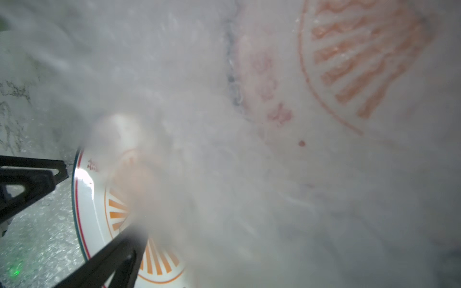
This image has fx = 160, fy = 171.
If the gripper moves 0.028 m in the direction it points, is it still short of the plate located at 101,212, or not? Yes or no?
Yes
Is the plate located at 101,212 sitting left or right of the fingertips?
left
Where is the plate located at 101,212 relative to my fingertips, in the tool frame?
0.127 m to the left, 0.047 m down and 0.053 m forward
